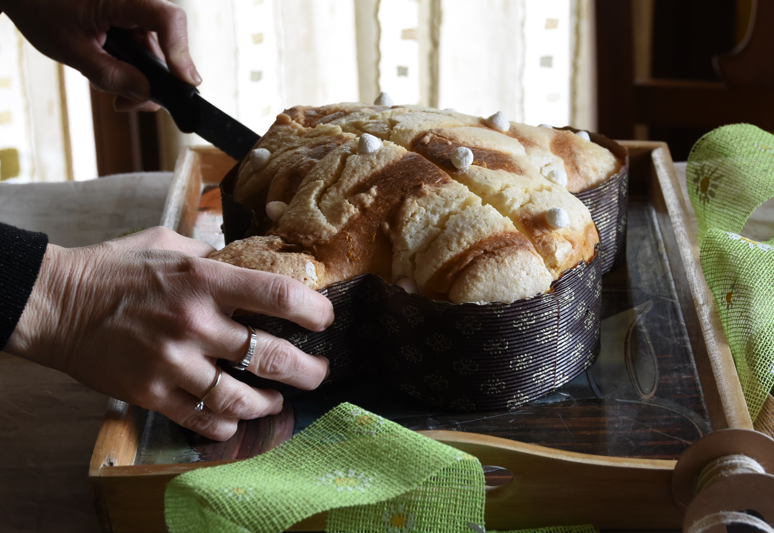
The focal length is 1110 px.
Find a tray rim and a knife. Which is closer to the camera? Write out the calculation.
Tray rim: at (563, 470), depth ≈ 55.2 cm
Knife: at (182, 97), depth ≈ 83.8 cm
Compare the depths: 55.2 < 83.8
Closer: tray rim
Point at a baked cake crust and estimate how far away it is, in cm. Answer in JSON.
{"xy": [418, 202], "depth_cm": 64.6}
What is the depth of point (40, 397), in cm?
69.1
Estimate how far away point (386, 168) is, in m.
0.674
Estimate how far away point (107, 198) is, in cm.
97.4
